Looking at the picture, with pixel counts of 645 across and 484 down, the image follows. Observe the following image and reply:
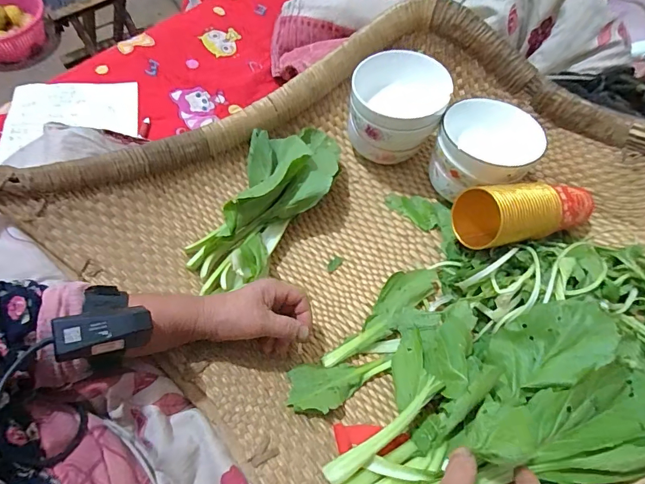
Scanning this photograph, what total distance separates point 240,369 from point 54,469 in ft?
0.587

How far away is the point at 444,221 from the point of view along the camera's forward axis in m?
0.574

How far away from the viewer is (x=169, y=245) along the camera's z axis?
0.467 m

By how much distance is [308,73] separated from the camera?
58.5 cm

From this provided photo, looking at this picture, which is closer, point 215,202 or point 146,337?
point 146,337

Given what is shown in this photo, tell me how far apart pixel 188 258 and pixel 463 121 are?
1.337 feet

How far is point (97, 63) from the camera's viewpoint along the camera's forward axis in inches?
28.89

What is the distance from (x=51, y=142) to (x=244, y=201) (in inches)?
9.74

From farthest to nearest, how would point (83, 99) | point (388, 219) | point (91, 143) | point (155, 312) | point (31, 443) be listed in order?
point (83, 99)
point (388, 219)
point (91, 143)
point (155, 312)
point (31, 443)

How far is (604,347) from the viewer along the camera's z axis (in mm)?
405

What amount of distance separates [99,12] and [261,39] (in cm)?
76.3

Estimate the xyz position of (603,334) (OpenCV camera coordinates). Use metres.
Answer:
(0.278, 0.093, 0.412)

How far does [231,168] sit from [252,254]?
15.7 centimetres

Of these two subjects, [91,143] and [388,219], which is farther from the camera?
[388,219]

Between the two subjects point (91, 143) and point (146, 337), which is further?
point (91, 143)

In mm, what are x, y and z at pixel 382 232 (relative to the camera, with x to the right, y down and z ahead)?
(82, -12, 566)

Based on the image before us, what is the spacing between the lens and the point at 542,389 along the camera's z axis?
15.26 inches

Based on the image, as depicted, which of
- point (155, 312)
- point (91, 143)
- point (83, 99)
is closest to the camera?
point (155, 312)

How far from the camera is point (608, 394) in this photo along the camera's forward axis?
1.308 feet

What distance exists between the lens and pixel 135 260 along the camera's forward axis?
438 mm

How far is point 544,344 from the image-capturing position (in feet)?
1.460

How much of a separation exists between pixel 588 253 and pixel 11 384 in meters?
0.590

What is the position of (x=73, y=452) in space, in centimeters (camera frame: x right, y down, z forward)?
(-19.5, 16.5, 29.4)
